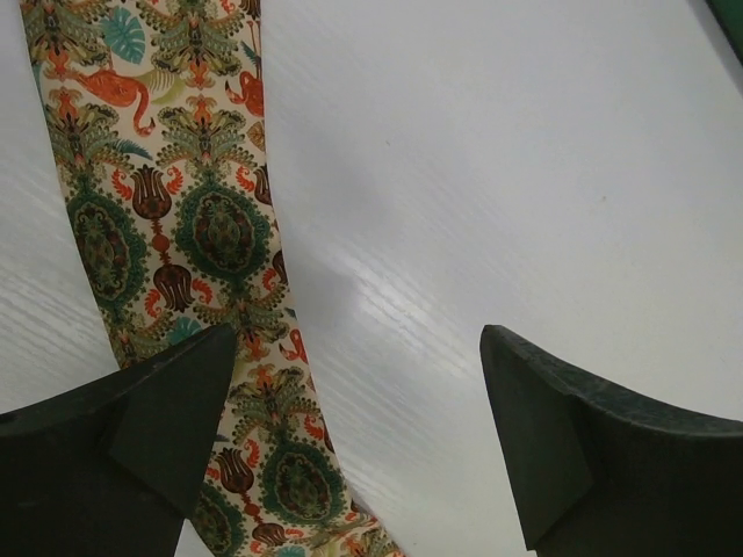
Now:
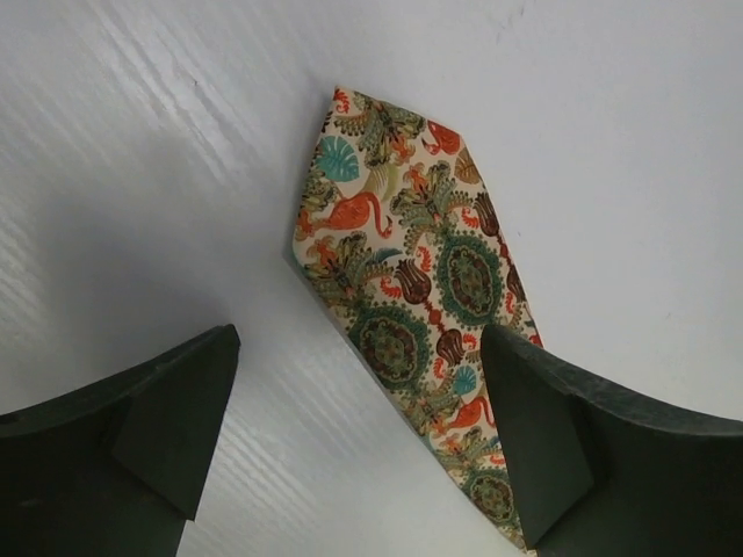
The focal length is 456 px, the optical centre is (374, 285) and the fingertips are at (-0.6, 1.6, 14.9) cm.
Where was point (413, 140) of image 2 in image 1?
[216, 77]
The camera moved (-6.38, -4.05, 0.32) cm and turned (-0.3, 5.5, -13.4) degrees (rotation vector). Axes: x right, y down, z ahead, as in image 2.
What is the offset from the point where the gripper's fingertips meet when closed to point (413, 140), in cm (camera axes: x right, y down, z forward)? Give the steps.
Same point in image 1: (216, 77)
Lens distortion: small
Corrected for the turn = (216, 77) rotated by (0.3, -5.5, 13.4) degrees = (221, 30)
Disparity in x = 221 − 413 = -192 px
Pixels from centre = 221 − 374 = -153 px
Depth = (focal length × move right − pixels from centre × move ahead) ÷ disparity = (456 × (-6.38) − (-153) × 0.32) ÷ (-192) = (-2909.28 − (-48.96)) ÷ (-192) = -2860.32 ÷ (-192) = 14.9 cm
Right of the camera = (x − centre x) × depth ÷ focal length = (413 − 374) × 14.9 ÷ 456 = 1.3 cm
Down from the camera = (y − centre y) × depth ÷ focal length = (140 − 285) × 14.9 ÷ 456 = -4.7 cm
Offset = (right, down, depth) − fingertips = (1.3, -4.7, 14.9) − (-0.6, 1.6, 14.9) = (1.9, -6.3, 0.0) cm
Would closing now pinch that exact spot? no
